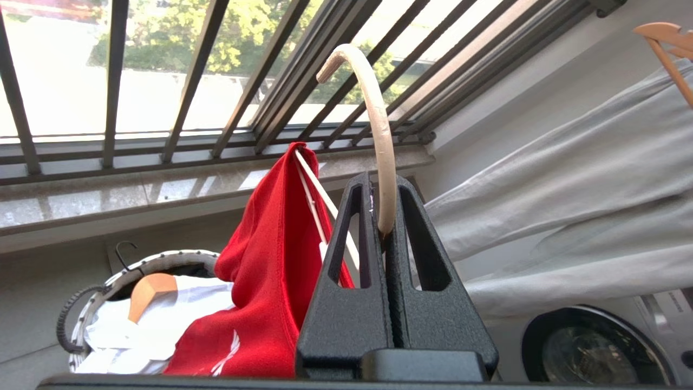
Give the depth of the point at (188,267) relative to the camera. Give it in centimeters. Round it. 95 cm.
